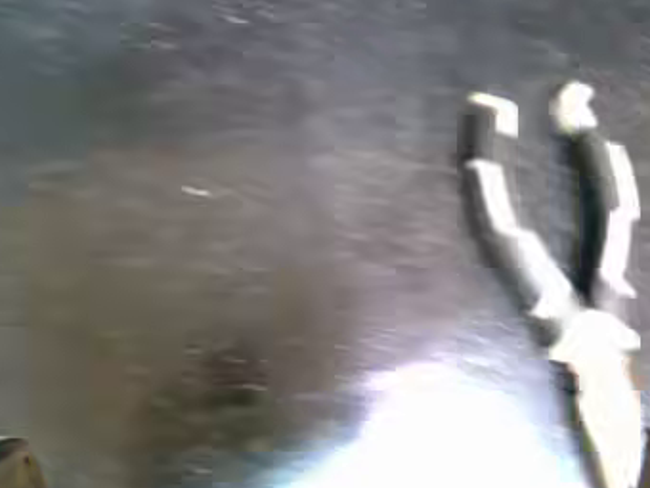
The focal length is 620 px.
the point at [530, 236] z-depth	9.2 inches.
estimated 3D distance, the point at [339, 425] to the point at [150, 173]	4.4 inches.
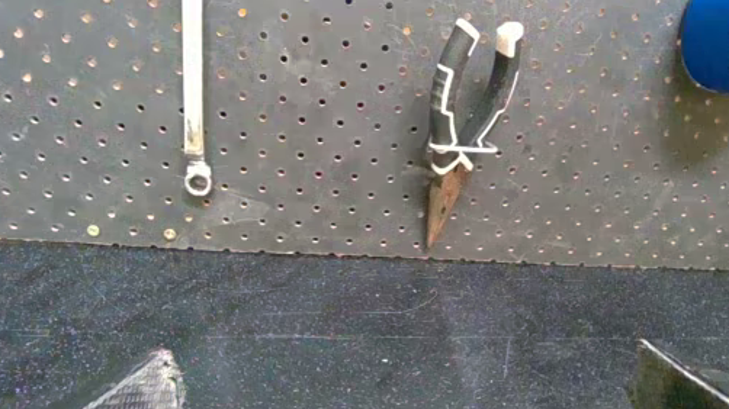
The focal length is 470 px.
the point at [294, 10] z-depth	11.6 inches.
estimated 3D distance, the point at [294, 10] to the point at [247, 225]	6.1 inches.
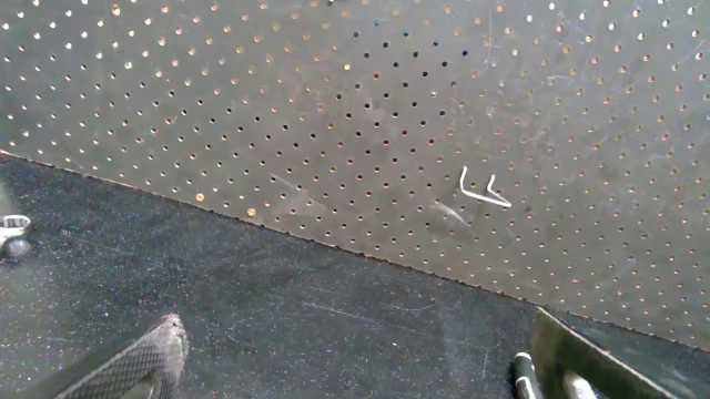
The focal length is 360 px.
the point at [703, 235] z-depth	13.6 inches.
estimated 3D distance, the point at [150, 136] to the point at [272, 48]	5.7 inches.
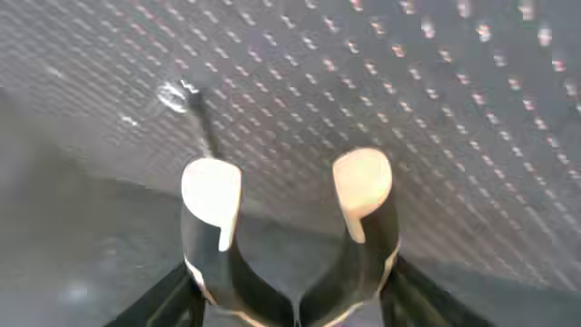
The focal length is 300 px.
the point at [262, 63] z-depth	8.6 inches.
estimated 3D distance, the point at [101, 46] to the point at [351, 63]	8.8 inches.
